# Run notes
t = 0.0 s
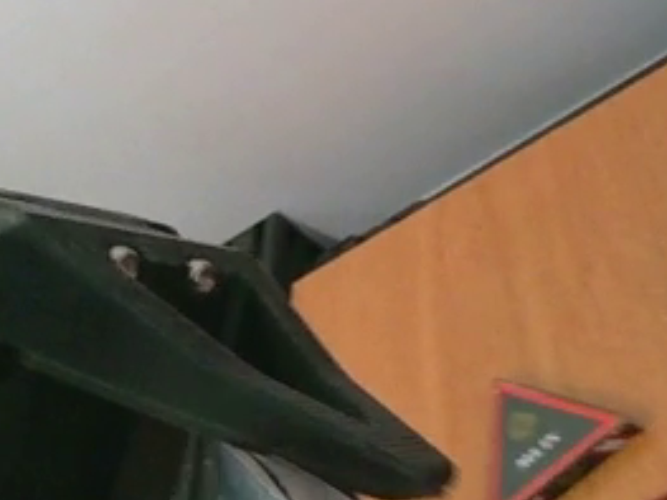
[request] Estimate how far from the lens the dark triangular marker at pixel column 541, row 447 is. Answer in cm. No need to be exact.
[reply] 37
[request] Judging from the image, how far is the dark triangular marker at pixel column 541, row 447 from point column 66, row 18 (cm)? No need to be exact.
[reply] 33
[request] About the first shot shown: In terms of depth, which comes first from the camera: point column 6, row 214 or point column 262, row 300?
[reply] point column 6, row 214
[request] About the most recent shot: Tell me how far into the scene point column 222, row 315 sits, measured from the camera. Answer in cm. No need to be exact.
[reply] 19
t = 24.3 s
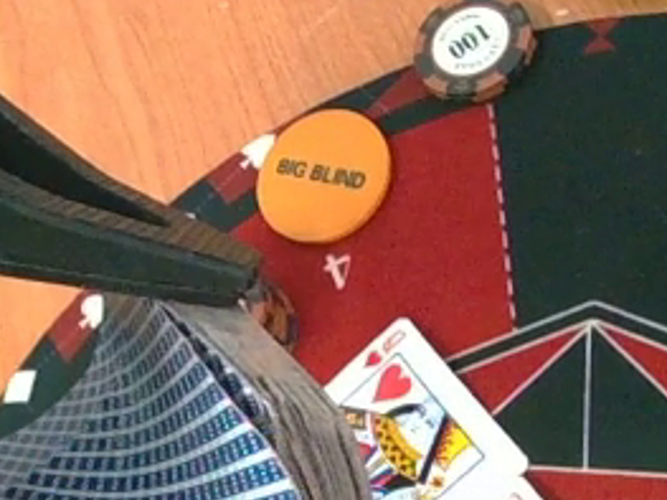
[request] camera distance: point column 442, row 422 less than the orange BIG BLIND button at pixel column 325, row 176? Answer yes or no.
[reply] yes
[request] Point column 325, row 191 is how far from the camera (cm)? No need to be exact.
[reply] 34
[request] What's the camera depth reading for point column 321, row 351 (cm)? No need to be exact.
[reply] 32
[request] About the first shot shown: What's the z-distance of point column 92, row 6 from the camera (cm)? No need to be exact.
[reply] 52
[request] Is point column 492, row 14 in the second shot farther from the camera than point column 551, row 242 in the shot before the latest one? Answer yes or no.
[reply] no
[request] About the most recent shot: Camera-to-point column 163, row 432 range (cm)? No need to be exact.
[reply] 13
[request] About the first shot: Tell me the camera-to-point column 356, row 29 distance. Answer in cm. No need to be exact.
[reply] 53
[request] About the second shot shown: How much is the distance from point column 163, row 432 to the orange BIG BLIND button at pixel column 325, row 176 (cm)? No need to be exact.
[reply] 21
